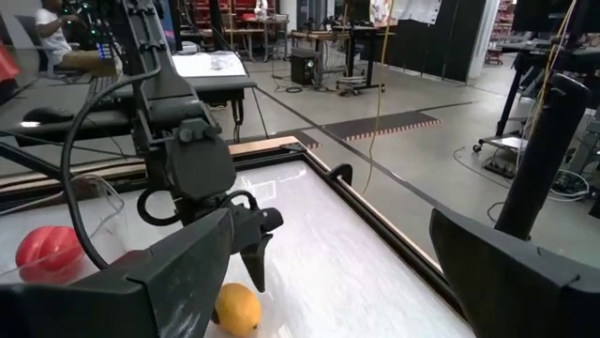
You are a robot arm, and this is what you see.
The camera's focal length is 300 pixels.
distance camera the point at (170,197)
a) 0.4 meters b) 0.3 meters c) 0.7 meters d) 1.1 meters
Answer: c
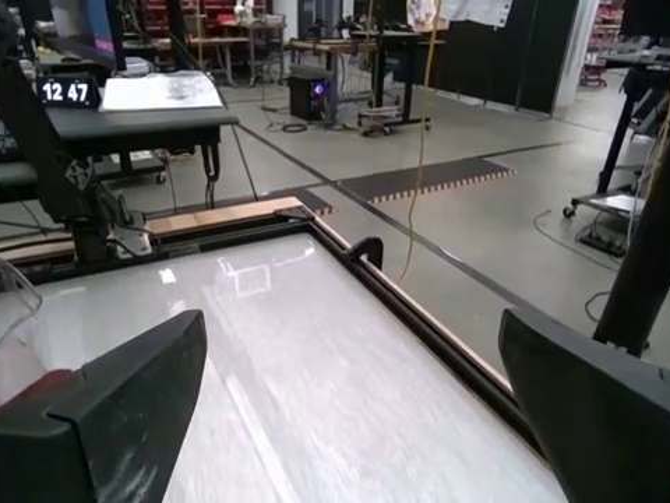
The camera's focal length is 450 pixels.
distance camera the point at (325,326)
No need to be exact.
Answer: 0.6 meters
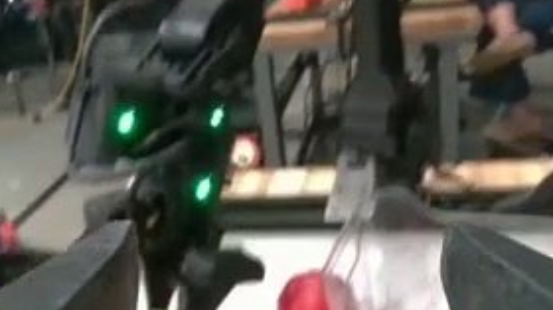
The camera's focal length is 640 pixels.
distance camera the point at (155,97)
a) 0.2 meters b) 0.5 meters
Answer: b
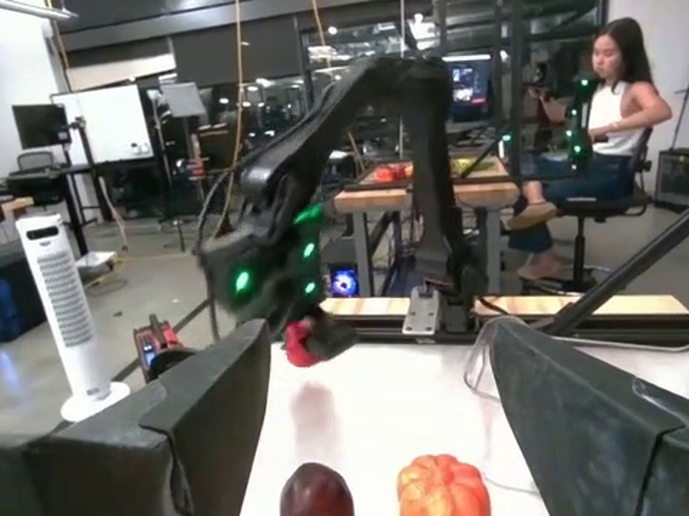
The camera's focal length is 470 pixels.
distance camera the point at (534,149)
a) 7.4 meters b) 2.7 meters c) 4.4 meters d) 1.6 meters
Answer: b
